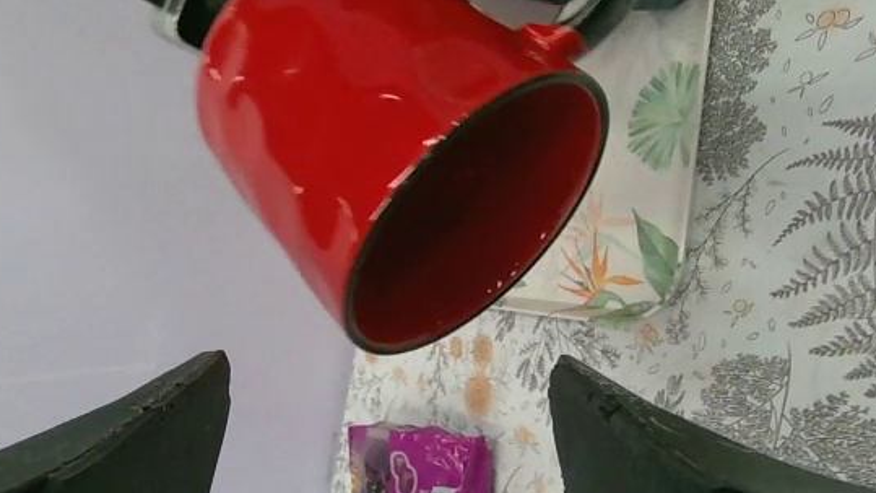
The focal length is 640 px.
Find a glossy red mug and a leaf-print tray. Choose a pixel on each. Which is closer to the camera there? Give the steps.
Glossy red mug: pixel (411, 139), depth ≈ 12.4 cm
Leaf-print tray: pixel (610, 267), depth ≈ 45.1 cm
Comparison: 12.4 < 45.1
Answer: glossy red mug
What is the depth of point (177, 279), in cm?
66.8
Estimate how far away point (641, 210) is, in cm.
43.2
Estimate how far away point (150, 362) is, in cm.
66.7
